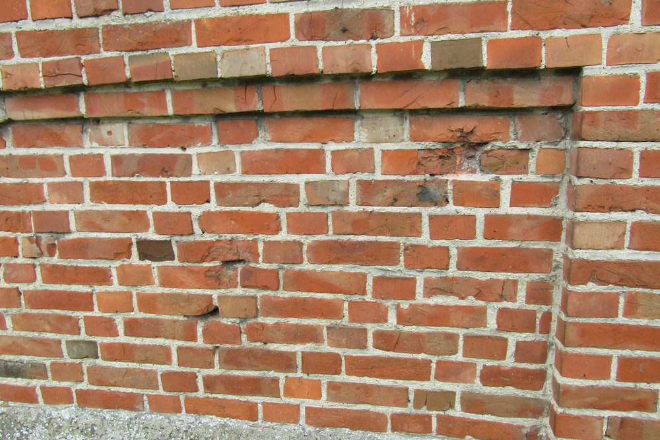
Query: What is the longest dimension of the red brick at (521, 92)? Report lengths in cm.
Result: 23.5 cm
Query: What's the z-distance of the red brick at (521, 92) from the camera? Report lengths in cm.
Result: 101.7 cm
